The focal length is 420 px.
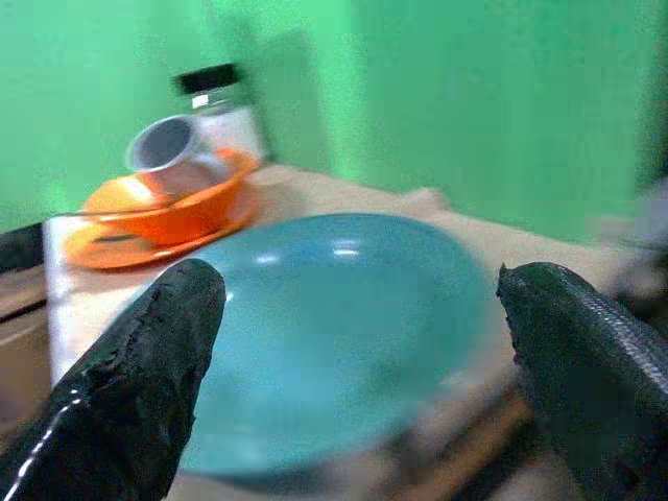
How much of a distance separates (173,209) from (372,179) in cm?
19.3

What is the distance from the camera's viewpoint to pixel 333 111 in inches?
17.56

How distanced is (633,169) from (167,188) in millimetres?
380

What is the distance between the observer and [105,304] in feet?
1.162

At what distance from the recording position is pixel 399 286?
0.856 ft

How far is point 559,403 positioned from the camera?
0.253 feet

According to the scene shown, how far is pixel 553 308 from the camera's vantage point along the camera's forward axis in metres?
0.078

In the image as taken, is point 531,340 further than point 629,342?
Yes

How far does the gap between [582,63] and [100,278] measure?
41.2 cm

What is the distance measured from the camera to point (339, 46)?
397mm

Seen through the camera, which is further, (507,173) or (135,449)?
(507,173)

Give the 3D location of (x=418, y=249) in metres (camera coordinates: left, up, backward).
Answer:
(-0.054, -0.002, -0.273)

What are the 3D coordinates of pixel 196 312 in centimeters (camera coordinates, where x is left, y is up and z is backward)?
(2.7, -1.3, -8.3)

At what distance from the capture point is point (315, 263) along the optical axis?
1.028 ft

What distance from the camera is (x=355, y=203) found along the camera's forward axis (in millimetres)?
453

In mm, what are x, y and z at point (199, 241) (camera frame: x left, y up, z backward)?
(125, 4, -397)

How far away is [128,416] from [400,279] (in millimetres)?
216

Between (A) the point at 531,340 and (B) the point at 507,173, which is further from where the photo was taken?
(B) the point at 507,173

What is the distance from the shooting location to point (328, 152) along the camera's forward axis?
1.590 feet

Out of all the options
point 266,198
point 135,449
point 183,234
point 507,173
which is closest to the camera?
point 135,449

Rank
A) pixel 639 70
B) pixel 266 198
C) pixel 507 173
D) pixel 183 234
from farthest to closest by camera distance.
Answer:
pixel 266 198 > pixel 183 234 > pixel 507 173 > pixel 639 70

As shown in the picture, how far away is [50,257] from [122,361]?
0.500 m

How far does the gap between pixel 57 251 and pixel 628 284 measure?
0.537 meters
